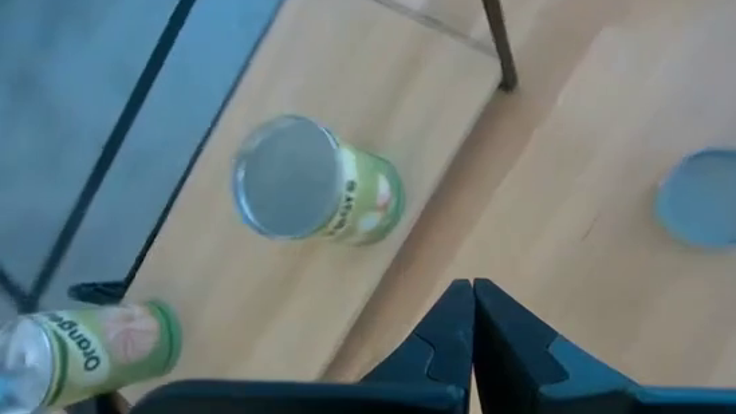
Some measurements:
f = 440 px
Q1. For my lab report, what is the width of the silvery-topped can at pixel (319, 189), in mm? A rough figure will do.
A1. Roughly 60 millimeters

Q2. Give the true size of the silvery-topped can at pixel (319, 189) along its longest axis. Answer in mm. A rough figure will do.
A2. Roughly 112 millimeters

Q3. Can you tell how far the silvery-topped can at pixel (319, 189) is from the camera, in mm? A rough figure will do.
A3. Roughly 242 millimeters

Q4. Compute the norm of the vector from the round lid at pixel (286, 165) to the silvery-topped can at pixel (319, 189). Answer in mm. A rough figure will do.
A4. Roughly 26 millimeters

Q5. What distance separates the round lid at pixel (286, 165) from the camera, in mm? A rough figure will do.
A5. Roughly 249 millimeters

